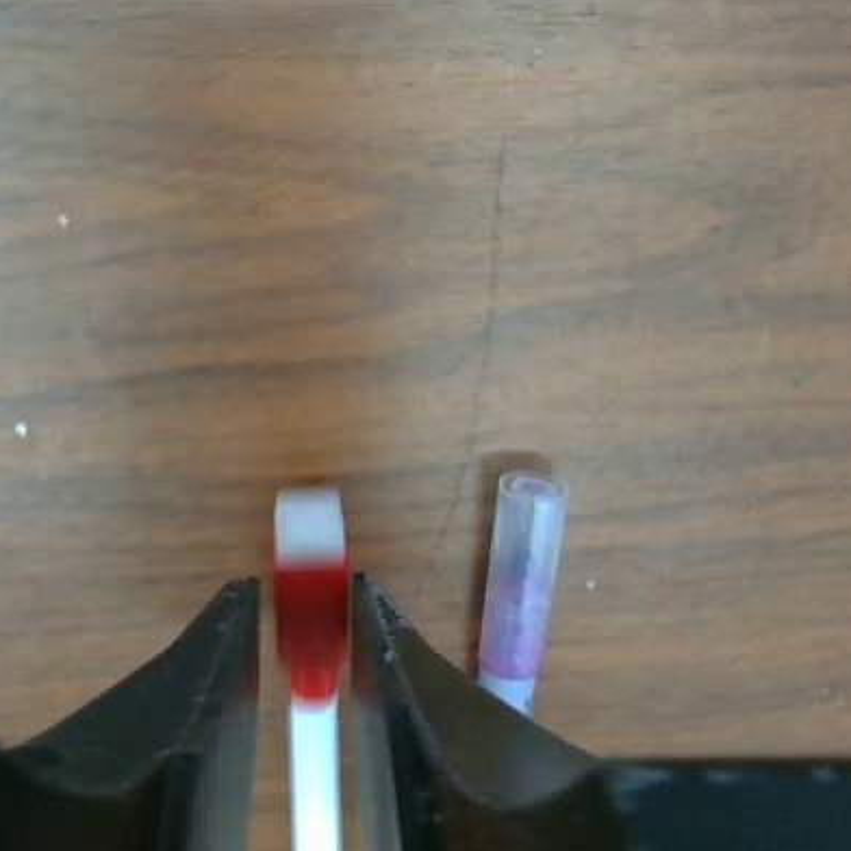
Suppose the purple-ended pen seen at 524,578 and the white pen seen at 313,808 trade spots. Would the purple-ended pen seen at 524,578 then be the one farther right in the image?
no
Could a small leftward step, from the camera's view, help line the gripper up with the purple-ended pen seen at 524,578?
no
